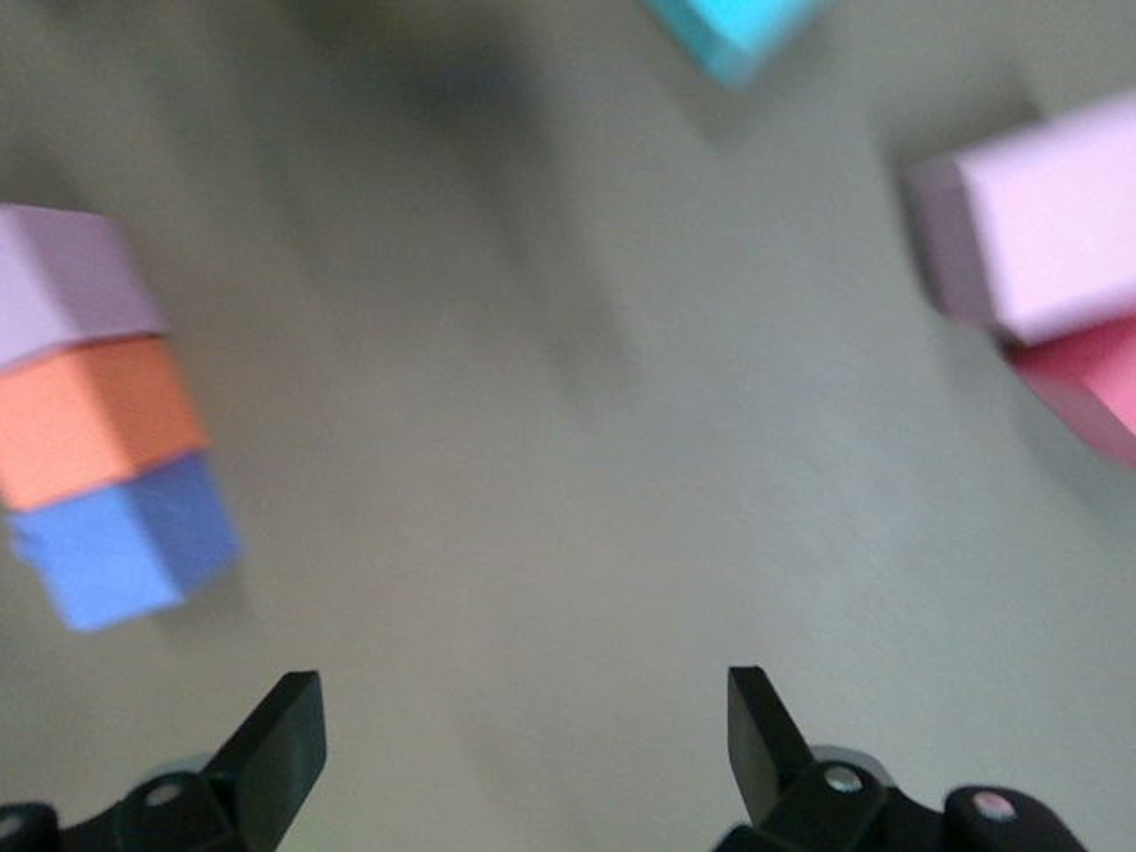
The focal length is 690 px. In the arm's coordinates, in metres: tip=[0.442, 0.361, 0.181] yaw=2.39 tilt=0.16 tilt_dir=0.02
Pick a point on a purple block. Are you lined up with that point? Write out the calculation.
Purple block: pixel (73, 288)
Spot straight below the gripper: (589, 466)
Error right in the picture: about -0.221 m
Error up in the picture: about 0.090 m
Picture right, in the arm's axes = (cos(yaw), sin(yaw)) = (cos(2.39), sin(2.39)) = (-0.731, 0.683)
Picture up, in the arm's axes = (-sin(yaw), cos(yaw)) = (-0.683, -0.731)
Move = error right * picture right + error up * picture up = -0.221 * (-0.731, 0.683) + 0.090 * (-0.683, -0.731) = (0.100, -0.217) m
New position = tip + move = (0.442, 0.361) + (0.100, -0.217) = (0.542, 0.144) m
Length of the move = sqrt(0.100^2 + (-0.217)^2) = 0.239 m
Lined up (within 0.02 m)? 0.239 >= 0.02, so no
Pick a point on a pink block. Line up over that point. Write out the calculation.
Pink block: pixel (1023, 213)
Spot straight below the gripper: (589, 466)
Error right in the picture: about 0.161 m
Error up in the picture: about 0.113 m
Picture right, in the arm's axes = (cos(yaw), sin(yaw)) = (cos(2.39), sin(2.39)) = (-0.731, 0.683)
Picture up, in the arm's axes = (-sin(yaw), cos(yaw)) = (-0.683, -0.731)
Move = error right * picture right + error up * picture up = 0.161 * (-0.731, 0.683) + 0.113 * (-0.683, -0.731) = (-0.195, 0.027) m
New position = tip + move = (0.442, 0.361) + (-0.195, 0.027) = (0.247, 0.388) m
Length of the move = sqrt((-0.195)^2 + 0.027^2) = 0.197 m
Lined up already (within 0.02 m)? 0.197 >= 0.02, so no
